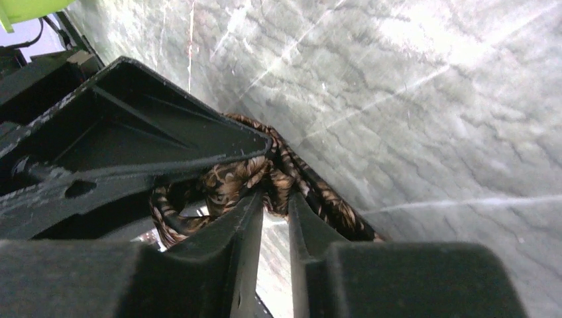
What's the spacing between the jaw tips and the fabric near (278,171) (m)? 0.015
